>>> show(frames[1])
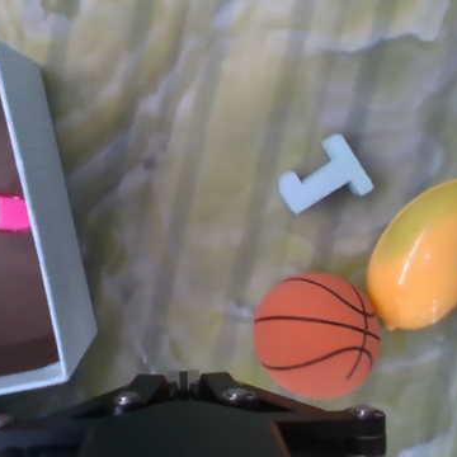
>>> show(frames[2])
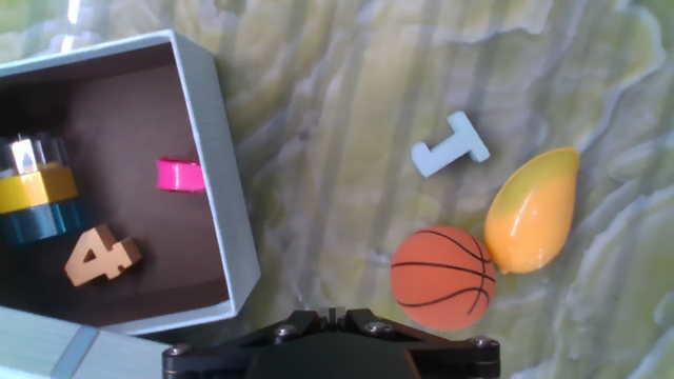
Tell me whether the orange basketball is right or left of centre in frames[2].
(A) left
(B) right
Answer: B
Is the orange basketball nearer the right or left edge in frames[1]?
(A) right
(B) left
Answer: A
